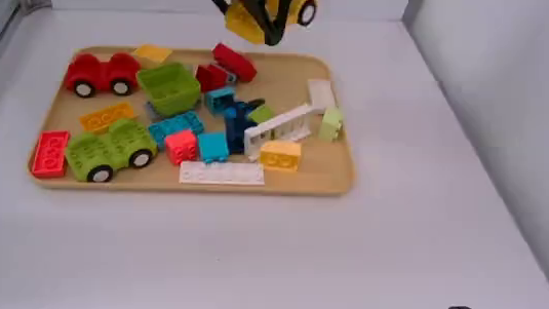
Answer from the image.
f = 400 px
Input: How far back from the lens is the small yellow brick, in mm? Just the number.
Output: 470
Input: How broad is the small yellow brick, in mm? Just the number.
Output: 48
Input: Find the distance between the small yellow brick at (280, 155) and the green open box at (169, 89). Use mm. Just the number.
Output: 177
